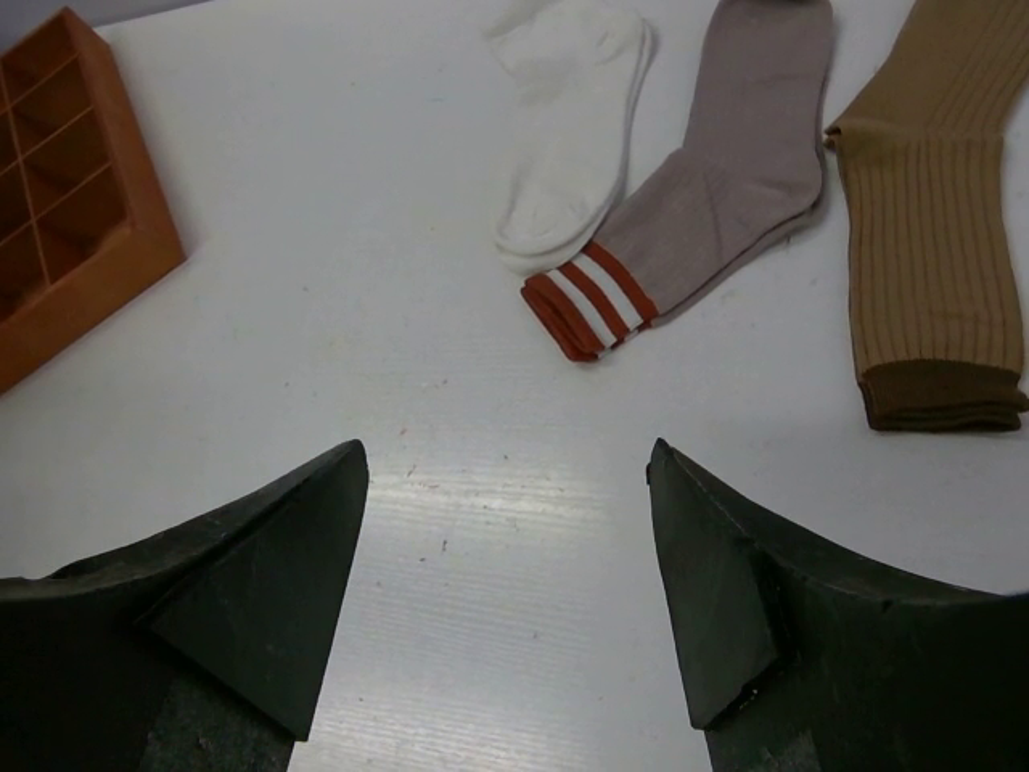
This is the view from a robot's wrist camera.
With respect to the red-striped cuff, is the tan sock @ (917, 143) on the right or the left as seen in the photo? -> right
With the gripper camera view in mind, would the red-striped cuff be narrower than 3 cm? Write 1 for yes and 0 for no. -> 0
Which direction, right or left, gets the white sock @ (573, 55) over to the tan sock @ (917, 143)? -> right
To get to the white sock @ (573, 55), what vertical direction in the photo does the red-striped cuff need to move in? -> up
